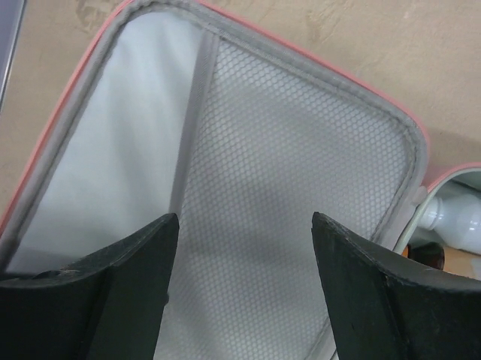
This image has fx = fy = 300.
what depth is the white bottle at <451, 214> at
Answer in a sentence.
Answer: The white bottle at <451, 214> sits about 9.1 in away.
Which direction and how far sideways to align the fingertips with the white bottle at <451, 214>? Answer in a sentence.
Answer: It's 6.4 in to the right.
